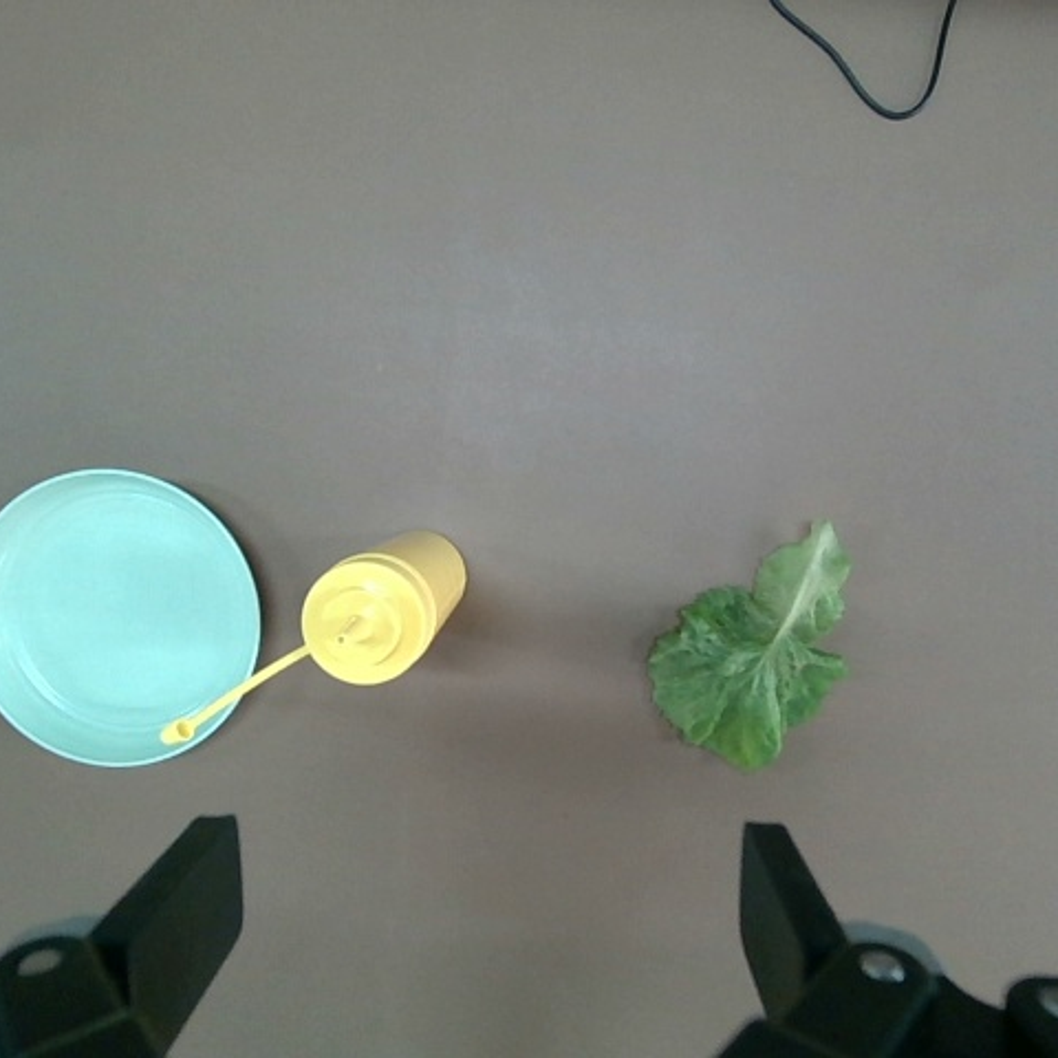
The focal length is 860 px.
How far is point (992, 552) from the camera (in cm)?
57.3
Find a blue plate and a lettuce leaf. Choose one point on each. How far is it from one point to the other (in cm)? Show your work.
Blue plate: at (113, 618), depth ≈ 57.6 cm
Lettuce leaf: at (739, 673), depth ≈ 56.4 cm
Difference across the image ≈ 42.4 cm
Depth difference = 57.6 - 56.4 = 1.2 cm
Total distance = √(difference across the image² + depth difference²) = √(42.4² + 1.2²) = 42.4 cm
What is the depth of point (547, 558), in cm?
57.7
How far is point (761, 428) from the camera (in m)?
0.568
